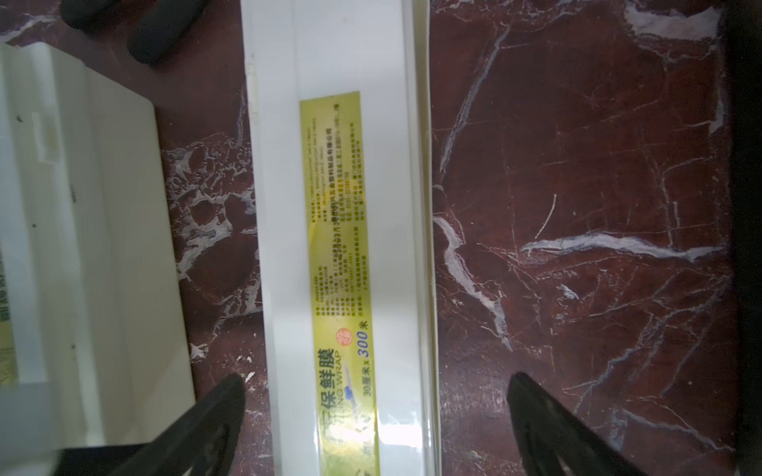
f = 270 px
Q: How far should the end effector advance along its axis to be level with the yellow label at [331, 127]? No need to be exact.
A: around 0.07 m
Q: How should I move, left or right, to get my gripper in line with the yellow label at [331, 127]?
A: left
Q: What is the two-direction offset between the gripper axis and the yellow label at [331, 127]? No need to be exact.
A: 0.02 m to the left / 0.07 m up
